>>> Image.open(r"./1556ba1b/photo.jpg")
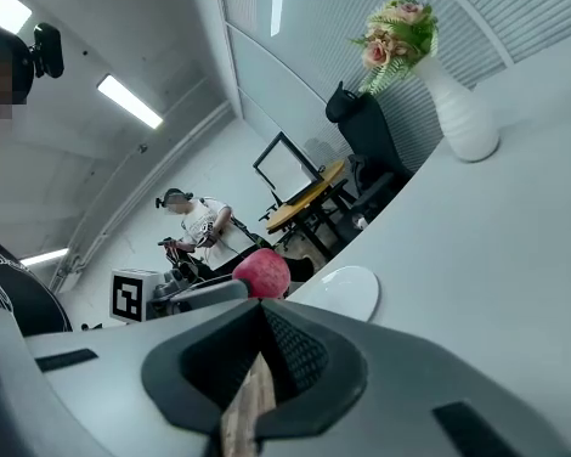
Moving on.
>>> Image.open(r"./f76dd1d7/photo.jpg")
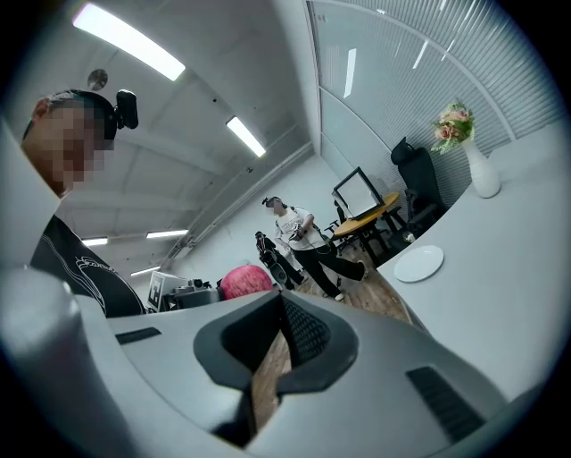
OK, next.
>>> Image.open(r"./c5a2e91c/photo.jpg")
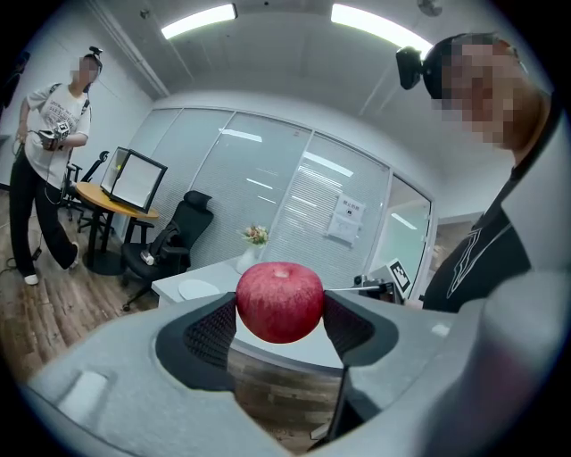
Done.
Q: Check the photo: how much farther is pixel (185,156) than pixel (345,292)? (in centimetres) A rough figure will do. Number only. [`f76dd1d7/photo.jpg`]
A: 80
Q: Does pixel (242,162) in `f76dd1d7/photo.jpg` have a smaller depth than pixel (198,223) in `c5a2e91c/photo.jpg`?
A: No
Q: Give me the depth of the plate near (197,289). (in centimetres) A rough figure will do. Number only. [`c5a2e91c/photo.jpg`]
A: 42
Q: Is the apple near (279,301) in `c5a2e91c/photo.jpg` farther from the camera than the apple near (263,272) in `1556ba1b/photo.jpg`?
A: No
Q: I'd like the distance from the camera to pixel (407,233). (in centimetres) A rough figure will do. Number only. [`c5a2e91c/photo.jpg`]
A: 143
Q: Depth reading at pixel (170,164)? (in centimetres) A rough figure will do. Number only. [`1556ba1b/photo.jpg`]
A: 313
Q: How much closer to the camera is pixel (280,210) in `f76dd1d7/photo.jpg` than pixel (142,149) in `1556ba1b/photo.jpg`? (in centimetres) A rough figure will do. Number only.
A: 47
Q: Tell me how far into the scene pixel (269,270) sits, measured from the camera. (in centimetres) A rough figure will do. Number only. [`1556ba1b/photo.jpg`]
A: 20
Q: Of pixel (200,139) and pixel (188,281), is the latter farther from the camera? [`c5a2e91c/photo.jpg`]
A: No
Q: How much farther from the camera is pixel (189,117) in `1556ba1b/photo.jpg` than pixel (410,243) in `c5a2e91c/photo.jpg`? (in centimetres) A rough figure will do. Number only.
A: 169
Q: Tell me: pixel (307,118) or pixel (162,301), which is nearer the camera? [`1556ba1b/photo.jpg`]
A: pixel (162,301)
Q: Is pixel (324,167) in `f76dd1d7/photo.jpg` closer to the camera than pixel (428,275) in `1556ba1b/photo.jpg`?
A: No
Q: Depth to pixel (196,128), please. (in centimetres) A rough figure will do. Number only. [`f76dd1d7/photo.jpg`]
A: 212
